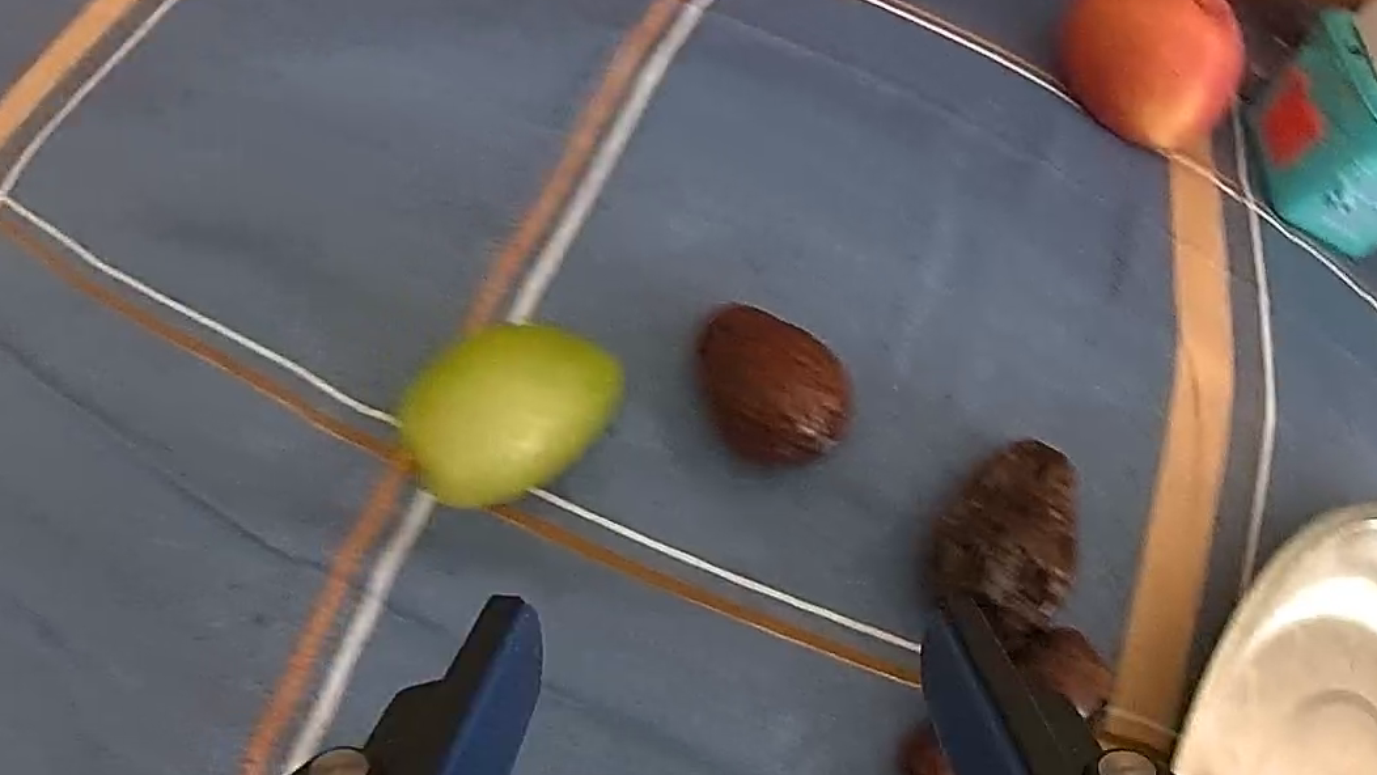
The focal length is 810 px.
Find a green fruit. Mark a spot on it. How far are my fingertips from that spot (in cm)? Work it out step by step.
Where the fingertips would meet: at (720, 606), depth ≈ 13.1 cm
Green fruit: at (511, 411), depth ≈ 16.5 cm
Ahead = object depth − fingertip depth = 16.5 − 13.1 = 3.4 cm
Right of the fingertips ≈ -4.4 cm
Down from the fingertips ≈ -3.2 cm
Total distance = √(ahead² + right² + down²) = √(3.4² + (-4.4)² + (-3.2)²) = 6.4 cm
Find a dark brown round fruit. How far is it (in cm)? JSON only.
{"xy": [772, 385], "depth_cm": 18.3}
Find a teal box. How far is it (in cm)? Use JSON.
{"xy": [1352, 160], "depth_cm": 24.2}
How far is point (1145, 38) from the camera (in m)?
0.24
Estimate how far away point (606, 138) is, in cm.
22.9
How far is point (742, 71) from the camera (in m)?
0.25
